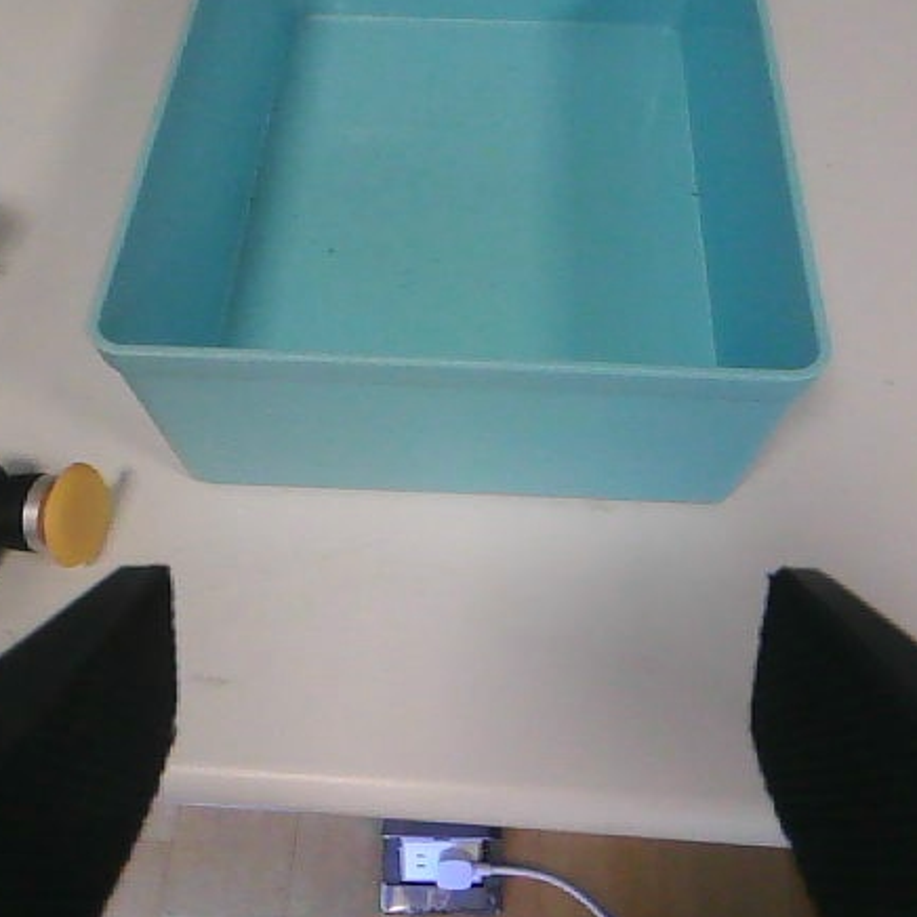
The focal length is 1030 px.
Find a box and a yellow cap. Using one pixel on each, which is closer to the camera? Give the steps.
Box: pixel (465, 232), depth ≈ 48.5 cm
Yellow cap: pixel (78, 505), depth ≈ 37.9 cm
Depths: 37.9 < 48.5
Closer: yellow cap
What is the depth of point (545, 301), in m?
0.462
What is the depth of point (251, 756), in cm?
35.6
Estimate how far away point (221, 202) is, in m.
0.456
